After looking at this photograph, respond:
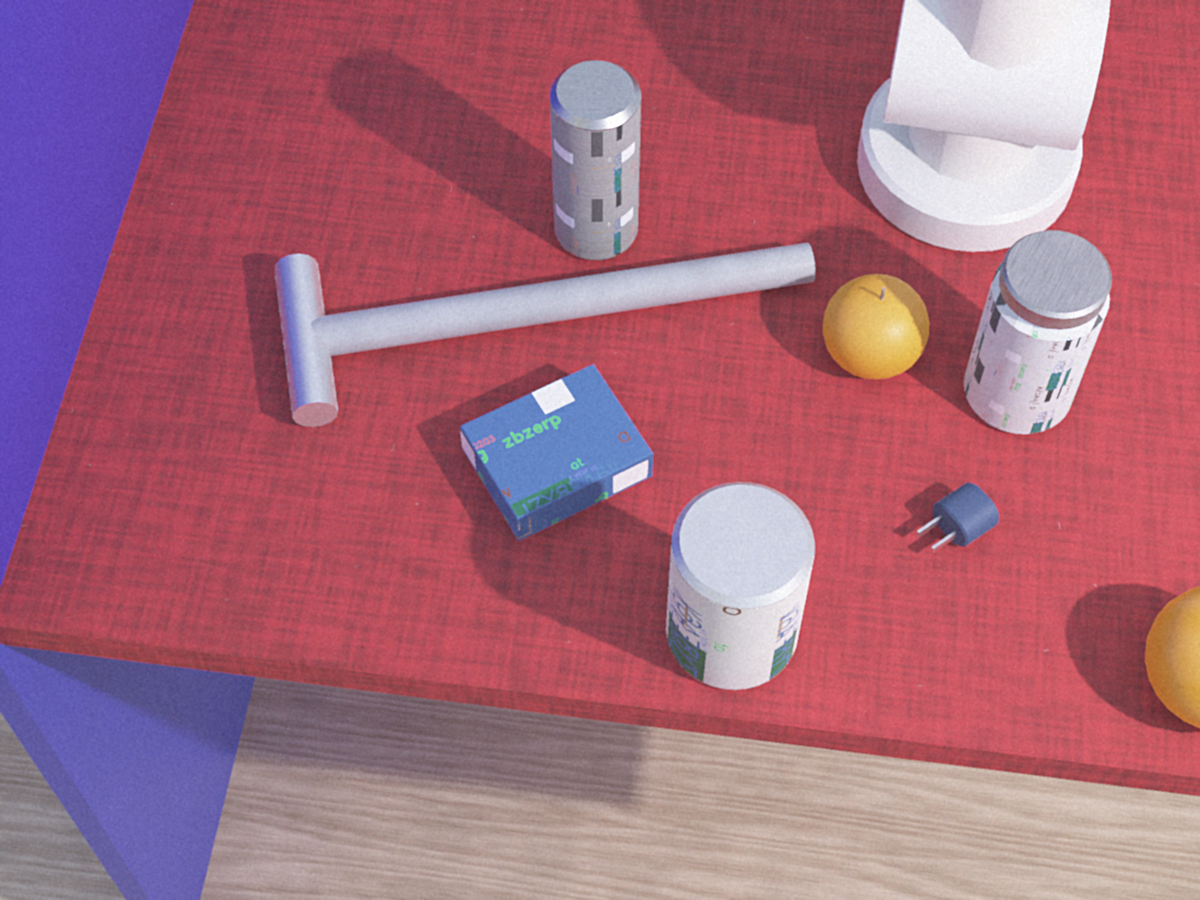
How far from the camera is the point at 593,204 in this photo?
118.0 cm

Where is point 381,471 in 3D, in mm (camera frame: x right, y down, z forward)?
(-129, 13, 1155)

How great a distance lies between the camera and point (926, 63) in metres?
1.132

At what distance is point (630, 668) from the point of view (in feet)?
3.573

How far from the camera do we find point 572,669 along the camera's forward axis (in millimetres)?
1089

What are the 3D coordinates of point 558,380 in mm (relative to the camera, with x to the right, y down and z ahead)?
(-25, -41, 1155)

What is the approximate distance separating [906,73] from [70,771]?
69.4 cm

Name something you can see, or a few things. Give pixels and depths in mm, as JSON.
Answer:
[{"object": "plug", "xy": [963, 516], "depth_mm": 1111}, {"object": "can", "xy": [595, 158], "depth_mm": 1142}]

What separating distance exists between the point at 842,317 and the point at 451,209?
271 mm

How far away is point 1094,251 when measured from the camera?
1082 mm

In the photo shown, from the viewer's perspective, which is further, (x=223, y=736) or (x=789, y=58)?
(x=223, y=736)

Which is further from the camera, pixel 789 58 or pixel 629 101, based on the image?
pixel 789 58

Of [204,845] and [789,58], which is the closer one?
[789,58]

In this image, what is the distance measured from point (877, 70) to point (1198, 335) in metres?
0.283

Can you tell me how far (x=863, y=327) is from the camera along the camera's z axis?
1143 mm

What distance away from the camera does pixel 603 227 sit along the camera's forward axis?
1.200 metres

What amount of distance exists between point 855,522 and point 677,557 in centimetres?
17.3

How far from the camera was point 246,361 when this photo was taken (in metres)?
1.195
